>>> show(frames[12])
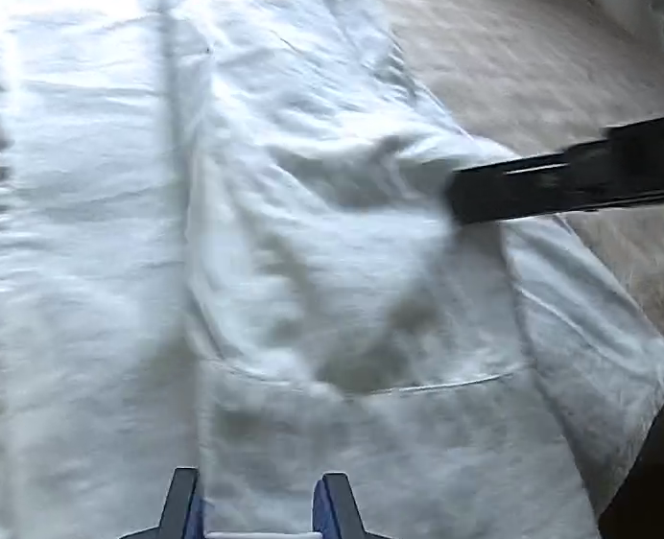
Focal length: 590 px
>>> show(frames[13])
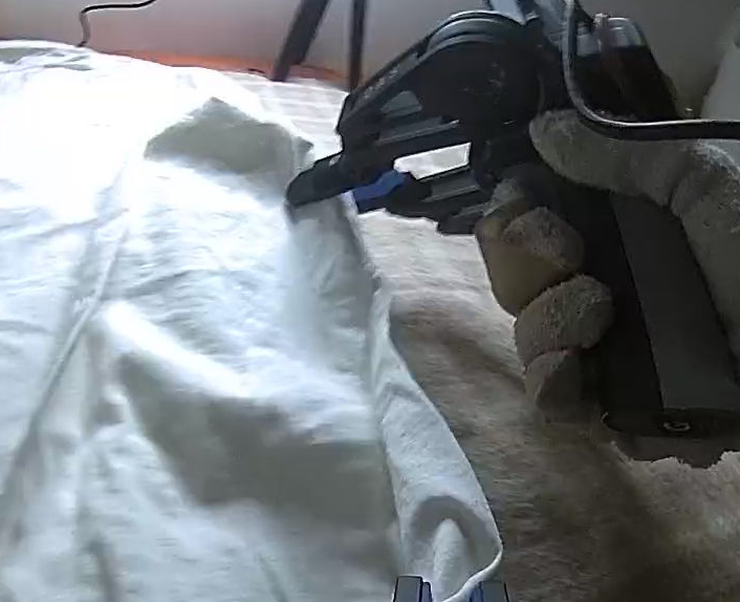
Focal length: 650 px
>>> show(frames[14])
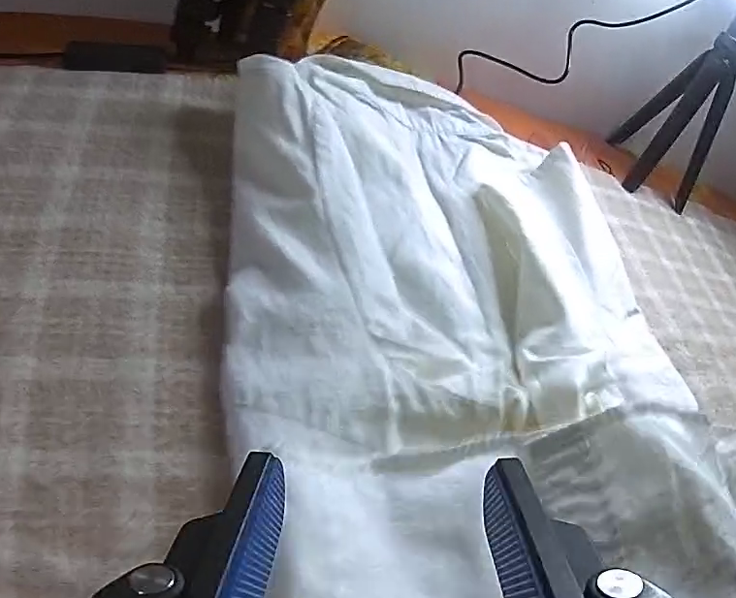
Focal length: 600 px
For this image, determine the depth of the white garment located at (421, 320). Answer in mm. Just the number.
260
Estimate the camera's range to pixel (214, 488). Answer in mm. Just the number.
190
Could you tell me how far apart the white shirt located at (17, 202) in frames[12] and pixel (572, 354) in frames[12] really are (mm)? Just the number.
202
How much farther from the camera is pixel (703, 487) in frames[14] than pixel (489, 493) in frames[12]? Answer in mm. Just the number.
38
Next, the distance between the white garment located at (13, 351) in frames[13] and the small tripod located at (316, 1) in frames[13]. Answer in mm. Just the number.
445
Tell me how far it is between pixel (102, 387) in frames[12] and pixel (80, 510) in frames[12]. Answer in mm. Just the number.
33
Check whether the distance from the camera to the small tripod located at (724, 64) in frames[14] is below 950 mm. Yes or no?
yes
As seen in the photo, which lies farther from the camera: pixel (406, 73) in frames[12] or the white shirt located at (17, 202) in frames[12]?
pixel (406, 73) in frames[12]
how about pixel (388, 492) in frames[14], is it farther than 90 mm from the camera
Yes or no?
yes
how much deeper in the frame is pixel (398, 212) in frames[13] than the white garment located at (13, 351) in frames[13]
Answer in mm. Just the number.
100
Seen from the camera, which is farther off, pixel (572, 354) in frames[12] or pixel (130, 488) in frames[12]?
pixel (572, 354) in frames[12]
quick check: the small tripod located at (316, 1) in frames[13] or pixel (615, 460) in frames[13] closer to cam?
pixel (615, 460) in frames[13]
